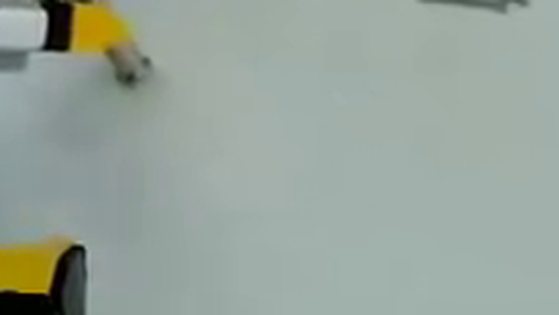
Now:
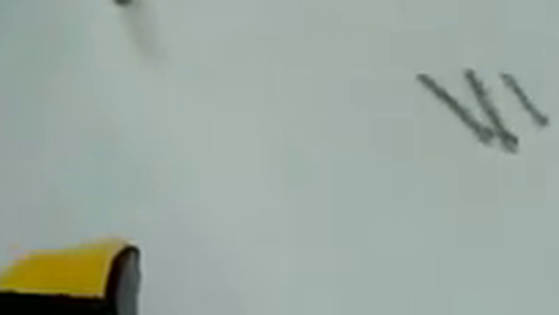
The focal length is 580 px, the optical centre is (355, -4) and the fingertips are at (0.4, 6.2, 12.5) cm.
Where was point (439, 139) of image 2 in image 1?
[463, 28]
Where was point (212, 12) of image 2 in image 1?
[215, 52]
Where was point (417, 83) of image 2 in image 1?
[422, 2]
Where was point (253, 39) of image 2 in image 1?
[265, 48]
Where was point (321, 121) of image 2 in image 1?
[362, 67]
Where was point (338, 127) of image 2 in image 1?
[378, 63]
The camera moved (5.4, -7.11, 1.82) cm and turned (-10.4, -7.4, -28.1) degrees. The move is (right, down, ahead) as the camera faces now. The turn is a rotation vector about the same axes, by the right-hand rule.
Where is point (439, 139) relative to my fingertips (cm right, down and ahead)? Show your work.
Match in image 1: (463, 28)
Lens distortion: small
Corrected for the turn = (463, 28) rotated by (10.4, 7.4, 28.1) degrees = (536, -7)
Disparity in y = -7 - 139 = -146 px
Pixels from centre = -7 - (-4) = -3 px
Depth = (focal length × move down - pixels from centre × move ahead) / disparity = (580 × (-7.11) - (-3) × 1.82) / (-146) = (-4123.8 - (-5.46)) / (-146) = -4118.34 / (-146) = 28.2 cm
Right of the camera ≈ 4.2 cm
Down from the camera ≈ 7.2 cm
Offset = (right, down, depth) - fingertips = (4.2, 7.2, 28.2) - (0.4, 6.2, 12.5) = (3.8, 1.0, 15.7) cm
Between the fingers? no
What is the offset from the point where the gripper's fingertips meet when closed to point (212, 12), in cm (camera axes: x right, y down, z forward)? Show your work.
Match in image 1: (215, 52)
Lens distortion: small
Corrected for the turn = (215, 52) rotated by (10.4, 7.4, 28.1) degrees = (304, -103)
Disparity in y = -103 - 12 = -115 px
Pixels from centre = -103 - (-4) = -99 px
Depth = (focal length × move down - pixels from centre × move ahead) / disparity = (580 × (-7.11) - (-99) × 1.82) / (-115) = (-4123.8 - (-180.18)) / (-115) = -3943.62 / (-115) = 34.3 cm
Right of the camera ≈ -8.6 cm
Down from the camera ≈ 0.9 cm
Offset = (right, down, depth) - fingertips = (-8.6, 0.9, 34.3) - (0.4, 6.2, 12.5) = (-9.0, -5.3, 21.8) cm
Between the fingers? no
